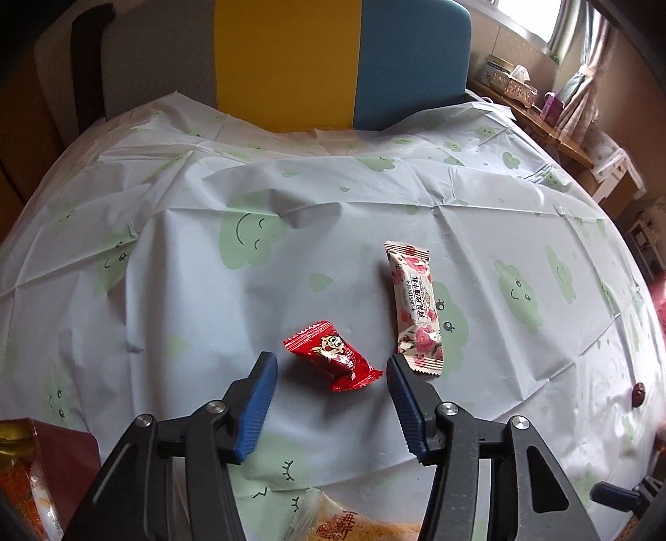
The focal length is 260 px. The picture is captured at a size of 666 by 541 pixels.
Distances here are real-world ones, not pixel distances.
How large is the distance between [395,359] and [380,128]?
0.73 m

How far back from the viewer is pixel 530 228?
0.690 feet

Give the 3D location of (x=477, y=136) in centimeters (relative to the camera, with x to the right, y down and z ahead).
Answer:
(38.4, -40.4, 50.0)

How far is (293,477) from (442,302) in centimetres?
13.4

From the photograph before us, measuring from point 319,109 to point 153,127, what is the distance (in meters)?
0.45

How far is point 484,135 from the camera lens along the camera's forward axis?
488mm

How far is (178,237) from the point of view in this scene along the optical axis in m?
0.13

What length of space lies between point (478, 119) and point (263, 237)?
72.3cm

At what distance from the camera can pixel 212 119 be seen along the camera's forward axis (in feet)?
1.42

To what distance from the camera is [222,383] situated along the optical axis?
0.11m

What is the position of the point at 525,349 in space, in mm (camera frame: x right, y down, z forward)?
(142, 43, 143)

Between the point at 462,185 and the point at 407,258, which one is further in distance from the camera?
the point at 462,185

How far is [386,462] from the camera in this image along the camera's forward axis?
10.4 centimetres

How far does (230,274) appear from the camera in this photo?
0.461 feet

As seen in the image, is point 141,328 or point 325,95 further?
point 325,95

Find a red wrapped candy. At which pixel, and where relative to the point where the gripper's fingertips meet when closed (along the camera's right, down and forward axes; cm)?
(333,358), offset (0.1, -0.4, -1.9)

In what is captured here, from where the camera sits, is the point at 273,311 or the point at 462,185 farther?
the point at 462,185

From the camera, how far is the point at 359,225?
169 millimetres

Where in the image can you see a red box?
[63, 458]
